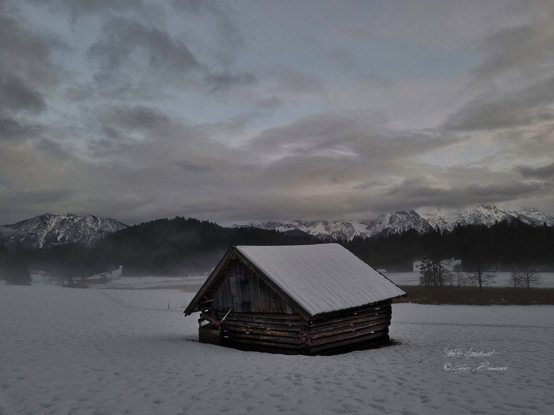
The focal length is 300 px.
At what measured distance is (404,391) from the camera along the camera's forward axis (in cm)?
829

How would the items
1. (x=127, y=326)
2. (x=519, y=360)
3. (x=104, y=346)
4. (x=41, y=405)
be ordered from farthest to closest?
(x=127, y=326)
(x=104, y=346)
(x=519, y=360)
(x=41, y=405)

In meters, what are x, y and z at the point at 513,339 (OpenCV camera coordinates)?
(13.63, 7.62, 17.55)

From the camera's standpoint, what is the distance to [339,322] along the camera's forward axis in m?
14.3

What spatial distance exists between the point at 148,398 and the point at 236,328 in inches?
310

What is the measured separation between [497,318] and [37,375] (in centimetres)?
3407

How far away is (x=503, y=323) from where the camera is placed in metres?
24.9

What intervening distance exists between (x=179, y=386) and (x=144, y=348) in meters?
6.82

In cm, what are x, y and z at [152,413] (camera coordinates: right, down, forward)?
(-280, 462, 683)

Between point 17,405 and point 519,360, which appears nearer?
point 17,405

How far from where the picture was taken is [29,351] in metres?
13.4

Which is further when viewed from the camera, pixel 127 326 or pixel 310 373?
pixel 127 326

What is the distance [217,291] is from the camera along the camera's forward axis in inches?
649

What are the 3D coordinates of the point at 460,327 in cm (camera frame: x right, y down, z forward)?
(1375, 904, 2283)

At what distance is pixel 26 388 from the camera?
332 inches

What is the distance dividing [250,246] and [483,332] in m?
17.0

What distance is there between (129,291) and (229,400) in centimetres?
7156

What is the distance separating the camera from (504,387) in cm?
859

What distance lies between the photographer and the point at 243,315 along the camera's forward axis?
1512 cm

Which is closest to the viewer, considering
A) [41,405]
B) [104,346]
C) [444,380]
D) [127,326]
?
[41,405]

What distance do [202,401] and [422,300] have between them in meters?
45.0

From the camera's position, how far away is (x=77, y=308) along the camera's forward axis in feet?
118

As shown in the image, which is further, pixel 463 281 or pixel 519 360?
pixel 463 281
